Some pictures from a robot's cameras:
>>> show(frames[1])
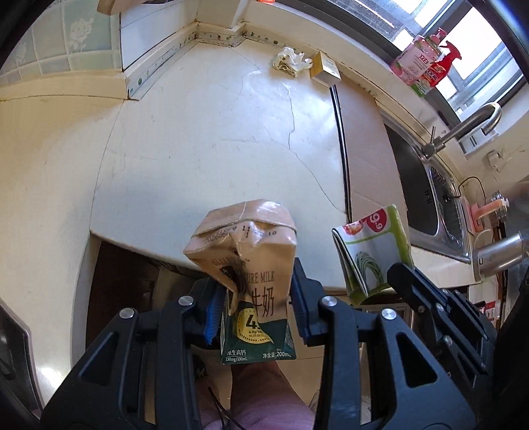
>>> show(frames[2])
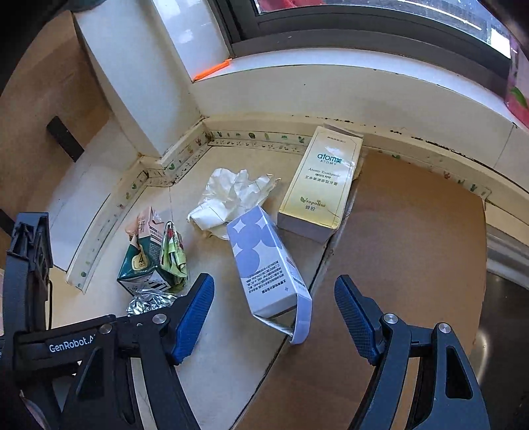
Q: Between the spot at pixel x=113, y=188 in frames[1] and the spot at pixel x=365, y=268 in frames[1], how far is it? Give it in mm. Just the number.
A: 251
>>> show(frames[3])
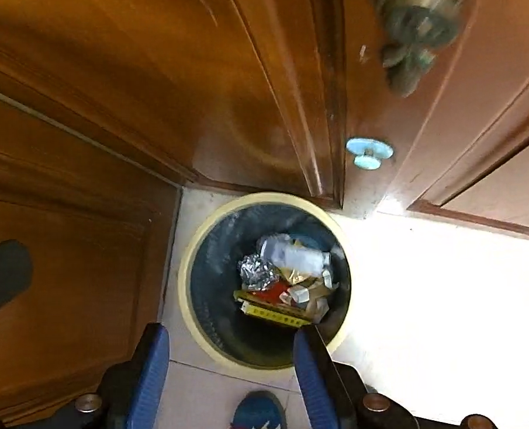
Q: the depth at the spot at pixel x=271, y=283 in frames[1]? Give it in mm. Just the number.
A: 82
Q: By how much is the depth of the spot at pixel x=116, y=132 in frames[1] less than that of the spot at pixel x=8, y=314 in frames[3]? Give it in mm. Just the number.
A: 107
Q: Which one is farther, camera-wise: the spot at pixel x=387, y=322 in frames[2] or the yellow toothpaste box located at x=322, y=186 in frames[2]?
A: yellow toothpaste box located at x=322, y=186 in frames[2]
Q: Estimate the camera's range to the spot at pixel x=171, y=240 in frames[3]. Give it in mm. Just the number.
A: 675
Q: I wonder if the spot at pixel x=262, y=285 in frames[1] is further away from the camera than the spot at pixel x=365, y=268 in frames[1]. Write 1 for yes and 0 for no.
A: 0
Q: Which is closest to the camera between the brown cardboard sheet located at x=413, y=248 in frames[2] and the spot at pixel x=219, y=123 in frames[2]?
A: brown cardboard sheet located at x=413, y=248 in frames[2]
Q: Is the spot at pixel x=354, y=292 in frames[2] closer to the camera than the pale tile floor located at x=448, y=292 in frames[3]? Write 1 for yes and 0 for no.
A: 1
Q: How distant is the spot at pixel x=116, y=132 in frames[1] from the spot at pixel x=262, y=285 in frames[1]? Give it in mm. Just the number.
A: 252
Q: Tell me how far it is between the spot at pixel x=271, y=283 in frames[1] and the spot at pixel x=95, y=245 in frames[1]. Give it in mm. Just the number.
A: 208
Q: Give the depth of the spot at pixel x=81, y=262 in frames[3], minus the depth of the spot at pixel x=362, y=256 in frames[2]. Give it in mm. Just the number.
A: 273
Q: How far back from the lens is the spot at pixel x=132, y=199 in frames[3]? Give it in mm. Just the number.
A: 521
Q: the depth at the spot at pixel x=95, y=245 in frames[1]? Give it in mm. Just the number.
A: 172
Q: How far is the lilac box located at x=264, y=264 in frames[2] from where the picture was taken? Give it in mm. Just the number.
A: 137
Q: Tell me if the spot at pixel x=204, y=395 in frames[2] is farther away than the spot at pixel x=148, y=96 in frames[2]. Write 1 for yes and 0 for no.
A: 0
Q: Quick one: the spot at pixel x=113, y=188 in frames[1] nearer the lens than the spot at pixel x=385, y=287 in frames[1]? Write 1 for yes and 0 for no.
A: 0
